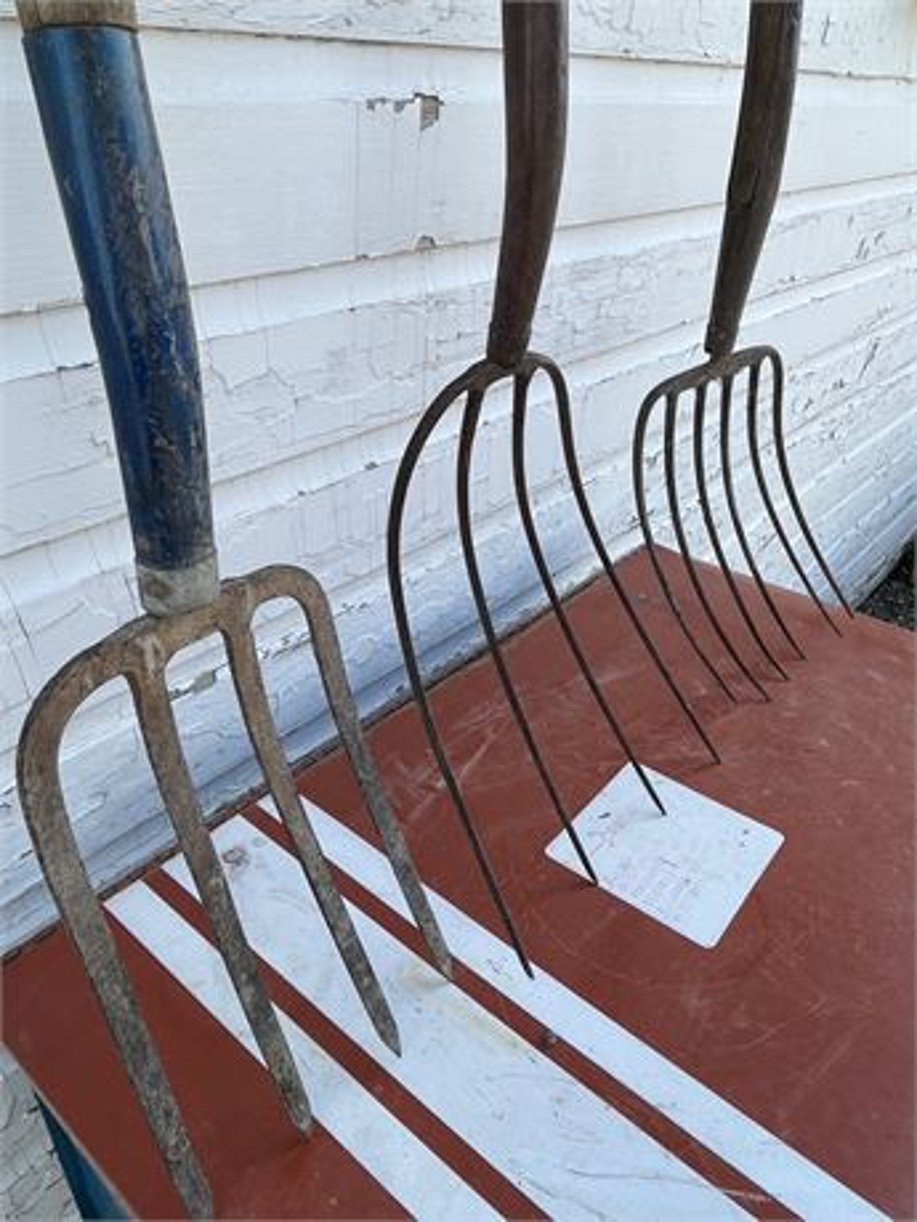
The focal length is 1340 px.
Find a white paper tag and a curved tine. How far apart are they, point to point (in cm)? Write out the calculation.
White paper tag: pixel (671, 854), depth: about 72.9 cm
Curved tine: pixel (413, 654), depth: about 70.6 cm
Offset across the image: about 17.8 cm
Depth offset = 72.9 - 70.6 = 2.3 cm
Total distance = sqrt(offset across the image^2 + depth offset^2) = sqrt(17.8^2 + 2.3^2) = 17.9 cm
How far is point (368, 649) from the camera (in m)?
0.85
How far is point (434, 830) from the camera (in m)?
0.74
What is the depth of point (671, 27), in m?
0.84
